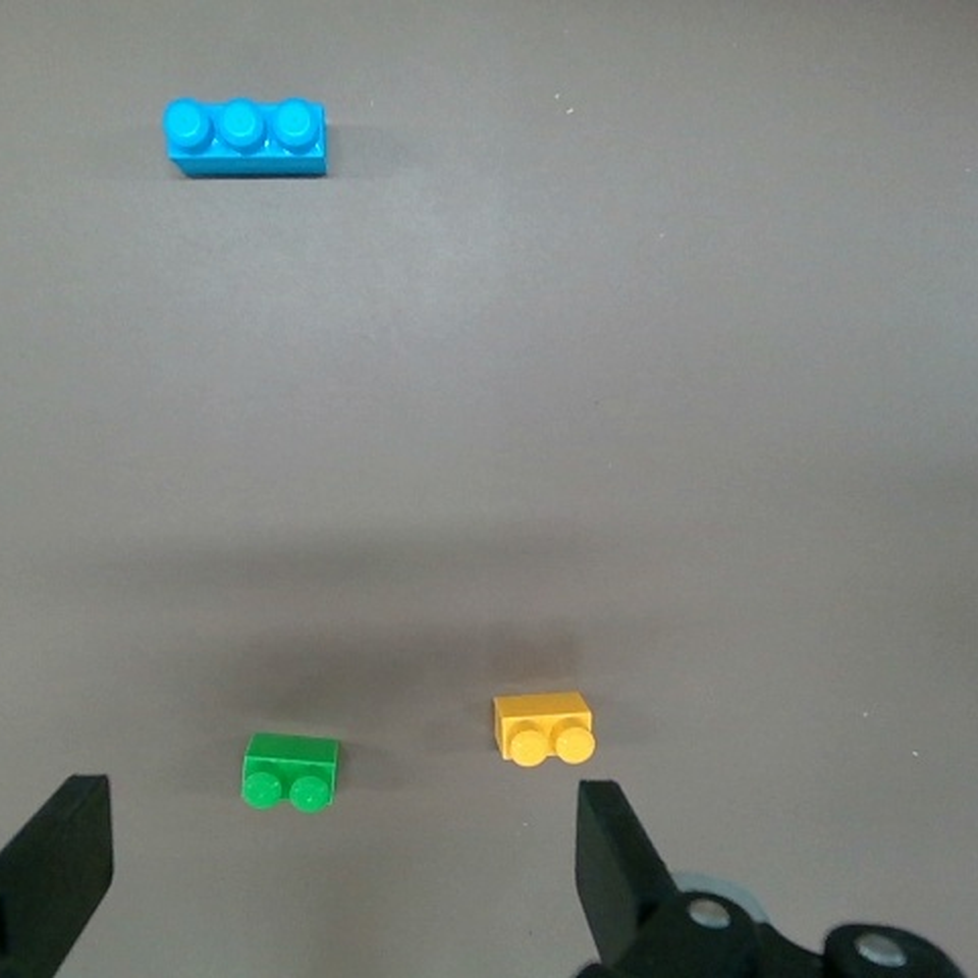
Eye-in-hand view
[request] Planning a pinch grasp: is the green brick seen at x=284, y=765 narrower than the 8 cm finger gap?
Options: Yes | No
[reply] Yes
